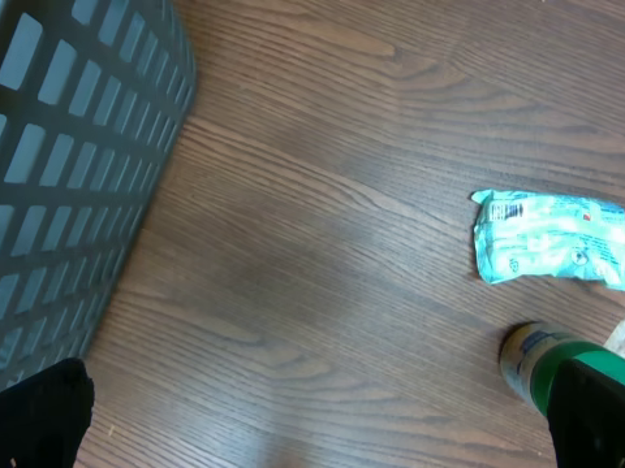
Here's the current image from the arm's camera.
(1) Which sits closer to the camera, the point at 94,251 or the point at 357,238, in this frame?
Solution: the point at 94,251
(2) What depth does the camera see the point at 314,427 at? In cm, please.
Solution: 38.7 centimetres
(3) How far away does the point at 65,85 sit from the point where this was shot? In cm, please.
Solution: 17.7 centimetres
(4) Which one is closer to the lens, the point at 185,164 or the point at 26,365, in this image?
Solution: the point at 26,365
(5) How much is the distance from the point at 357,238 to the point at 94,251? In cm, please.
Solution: 21.2 centimetres
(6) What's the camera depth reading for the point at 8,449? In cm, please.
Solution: 7.1 centimetres
